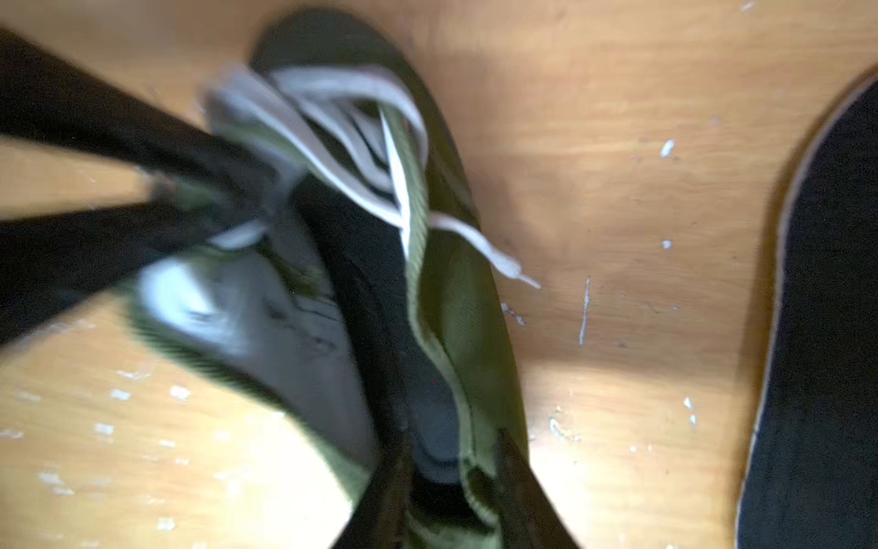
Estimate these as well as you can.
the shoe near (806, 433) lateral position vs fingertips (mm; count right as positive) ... 157
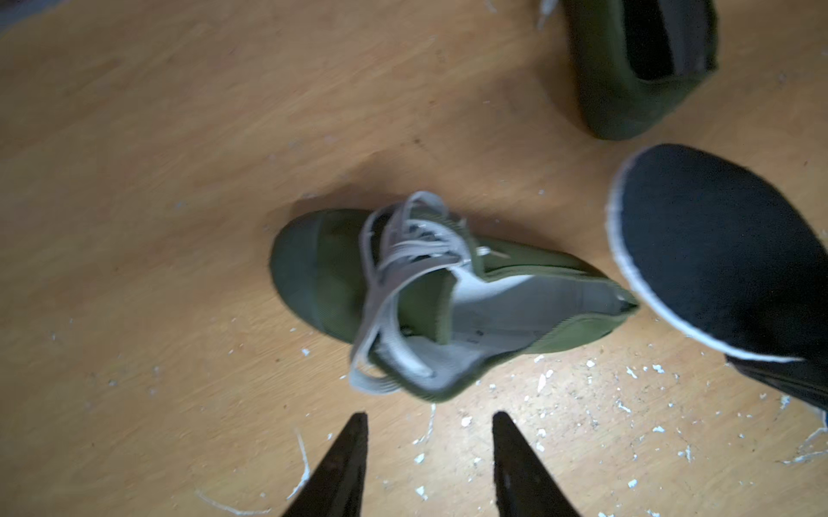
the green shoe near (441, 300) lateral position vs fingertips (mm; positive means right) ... 11
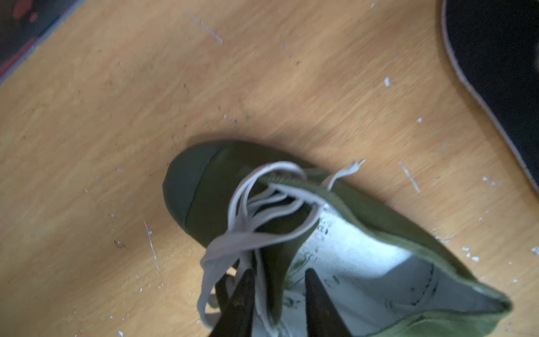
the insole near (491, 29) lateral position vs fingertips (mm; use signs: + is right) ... 186
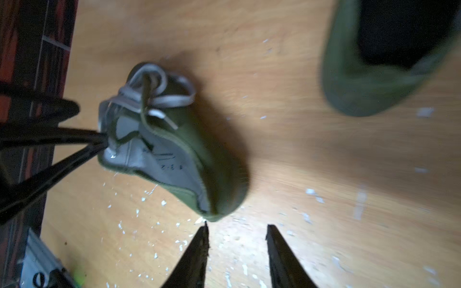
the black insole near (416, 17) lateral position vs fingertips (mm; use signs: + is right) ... 137
